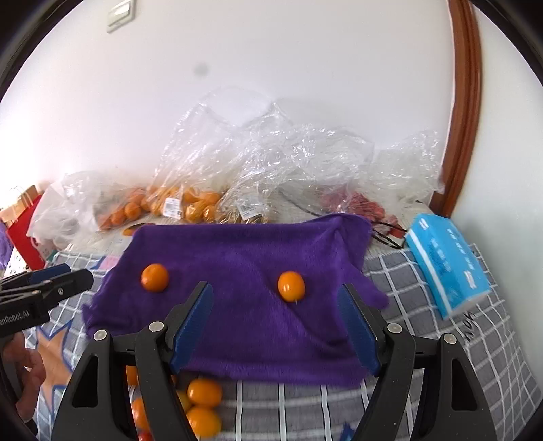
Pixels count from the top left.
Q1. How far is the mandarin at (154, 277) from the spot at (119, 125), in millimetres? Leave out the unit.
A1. 396

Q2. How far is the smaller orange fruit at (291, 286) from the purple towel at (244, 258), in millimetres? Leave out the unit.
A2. 90

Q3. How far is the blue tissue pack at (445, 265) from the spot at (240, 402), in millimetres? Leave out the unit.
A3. 288

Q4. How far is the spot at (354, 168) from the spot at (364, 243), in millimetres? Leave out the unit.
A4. 117

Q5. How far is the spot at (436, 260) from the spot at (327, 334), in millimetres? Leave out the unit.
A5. 179

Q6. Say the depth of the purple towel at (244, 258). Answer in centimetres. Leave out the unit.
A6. 29

